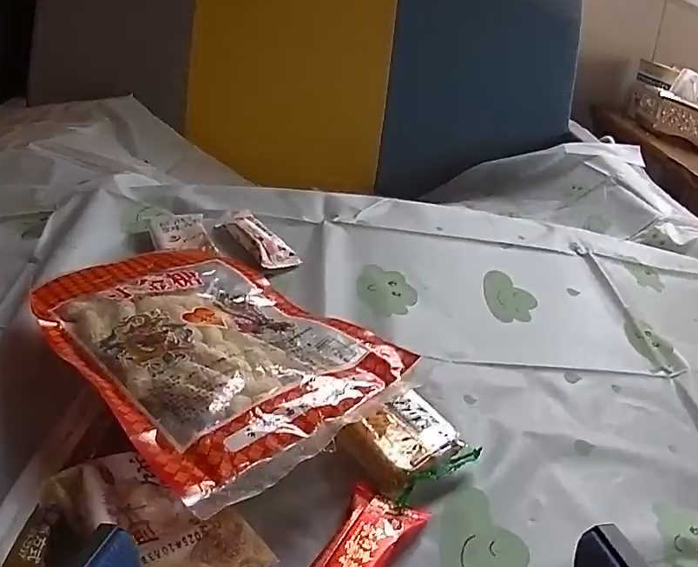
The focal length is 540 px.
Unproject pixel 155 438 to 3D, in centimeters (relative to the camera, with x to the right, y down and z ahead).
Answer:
(-7.5, 5.8, 18.9)

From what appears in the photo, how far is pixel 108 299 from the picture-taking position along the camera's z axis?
0.264 meters

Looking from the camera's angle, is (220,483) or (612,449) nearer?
(220,483)

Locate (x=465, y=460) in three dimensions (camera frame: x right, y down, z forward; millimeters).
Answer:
(58, 87, 249)

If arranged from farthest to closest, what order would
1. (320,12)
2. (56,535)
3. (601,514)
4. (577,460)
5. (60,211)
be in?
(320,12), (60,211), (577,460), (601,514), (56,535)

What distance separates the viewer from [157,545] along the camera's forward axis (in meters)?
0.169

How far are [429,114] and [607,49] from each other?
63.3 centimetres

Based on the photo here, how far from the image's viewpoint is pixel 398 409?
26.3 cm

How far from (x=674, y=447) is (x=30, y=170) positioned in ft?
2.204

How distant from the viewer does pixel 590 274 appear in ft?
1.484

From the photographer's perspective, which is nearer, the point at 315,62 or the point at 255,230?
the point at 255,230

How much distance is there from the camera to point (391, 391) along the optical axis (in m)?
0.253

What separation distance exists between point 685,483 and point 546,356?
0.422 feet

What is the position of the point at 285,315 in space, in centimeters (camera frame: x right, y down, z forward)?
(-3.5, 1.7, 29.0)

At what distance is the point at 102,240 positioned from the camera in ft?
1.255

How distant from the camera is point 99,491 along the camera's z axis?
0.178 meters

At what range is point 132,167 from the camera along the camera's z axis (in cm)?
59.4

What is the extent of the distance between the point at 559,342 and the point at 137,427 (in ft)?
0.946

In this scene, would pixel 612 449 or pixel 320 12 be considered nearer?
pixel 612 449

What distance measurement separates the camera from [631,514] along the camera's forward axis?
0.234 metres

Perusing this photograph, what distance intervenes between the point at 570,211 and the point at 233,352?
2.285ft

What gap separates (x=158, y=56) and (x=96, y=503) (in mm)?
942

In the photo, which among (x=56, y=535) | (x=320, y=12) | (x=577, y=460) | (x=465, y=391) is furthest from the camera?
(x=320, y=12)
